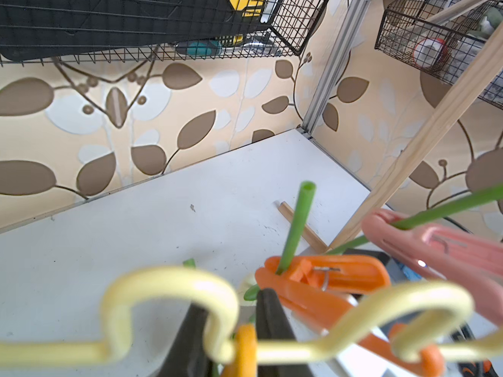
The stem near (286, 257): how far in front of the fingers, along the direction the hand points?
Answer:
approximately 5.0 cm
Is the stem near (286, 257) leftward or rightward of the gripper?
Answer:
right
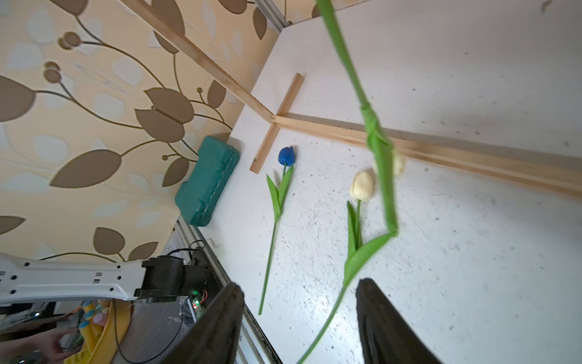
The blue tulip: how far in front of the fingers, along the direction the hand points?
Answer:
approximately 36.8 cm
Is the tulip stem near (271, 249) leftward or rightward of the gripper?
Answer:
left
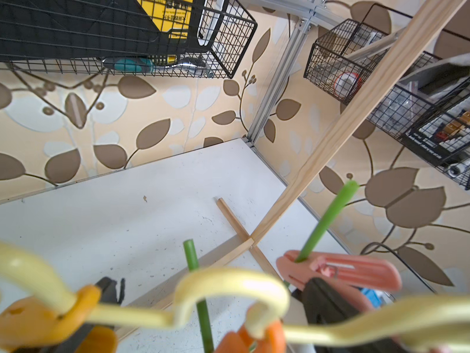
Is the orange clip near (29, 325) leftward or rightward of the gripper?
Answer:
left
